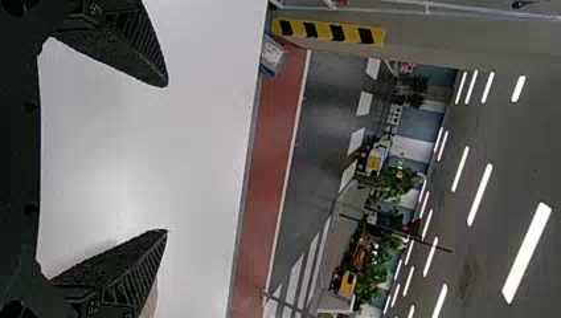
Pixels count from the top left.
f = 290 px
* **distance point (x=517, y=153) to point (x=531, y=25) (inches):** 148
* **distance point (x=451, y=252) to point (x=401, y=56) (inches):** 227
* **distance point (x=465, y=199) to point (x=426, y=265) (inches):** 107
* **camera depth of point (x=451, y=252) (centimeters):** 626
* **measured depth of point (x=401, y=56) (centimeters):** 215
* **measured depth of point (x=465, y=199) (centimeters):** 645
